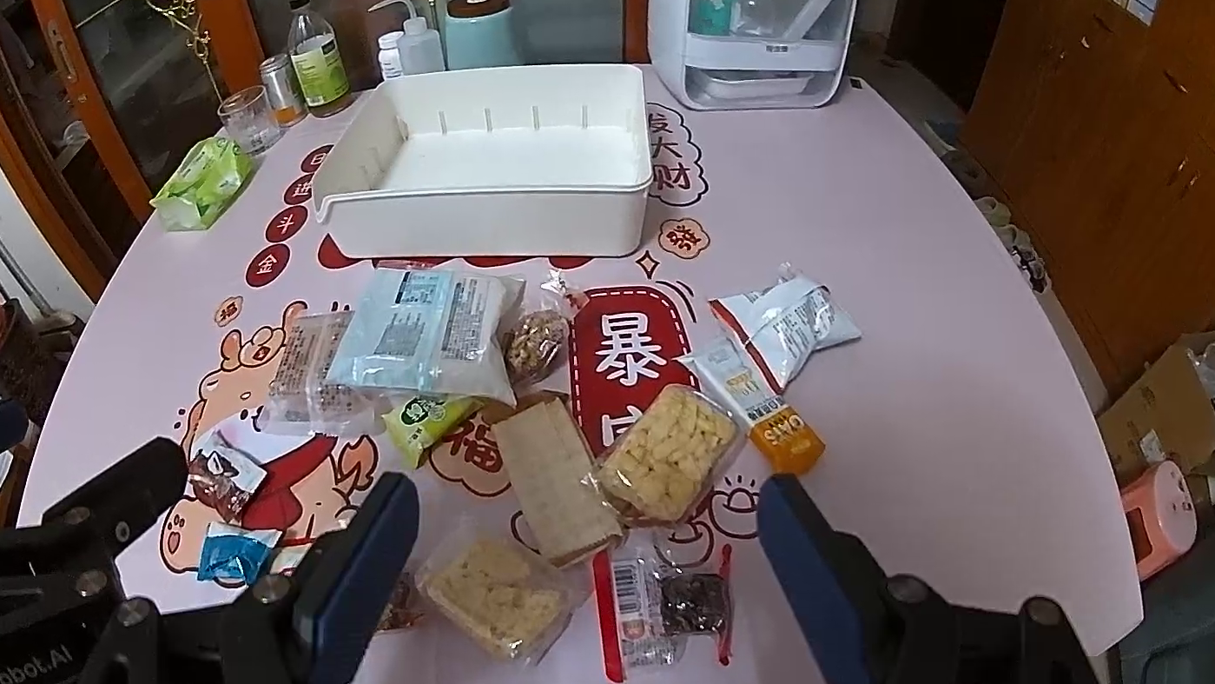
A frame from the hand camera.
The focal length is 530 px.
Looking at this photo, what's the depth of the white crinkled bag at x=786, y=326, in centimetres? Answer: 37.7 centimetres
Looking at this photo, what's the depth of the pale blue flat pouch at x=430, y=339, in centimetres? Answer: 36.7 centimetres
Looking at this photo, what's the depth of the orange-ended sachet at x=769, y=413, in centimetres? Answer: 36.0 centimetres
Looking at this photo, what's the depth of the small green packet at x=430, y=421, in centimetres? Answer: 36.7 centimetres
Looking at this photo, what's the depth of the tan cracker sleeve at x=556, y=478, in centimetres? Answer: 34.3 centimetres
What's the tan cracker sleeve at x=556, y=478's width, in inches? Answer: 2.2 inches
